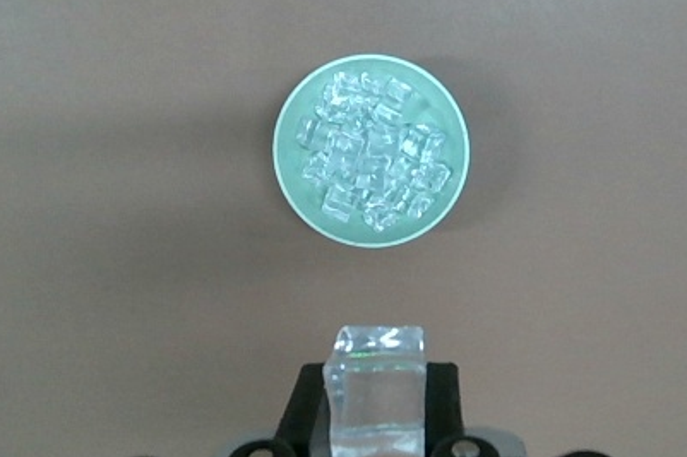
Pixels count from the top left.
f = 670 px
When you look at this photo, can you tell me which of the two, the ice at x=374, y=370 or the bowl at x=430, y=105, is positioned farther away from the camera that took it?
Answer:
The bowl.
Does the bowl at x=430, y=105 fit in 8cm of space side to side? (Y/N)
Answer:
N.
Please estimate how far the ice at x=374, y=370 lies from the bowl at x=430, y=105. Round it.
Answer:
35cm.
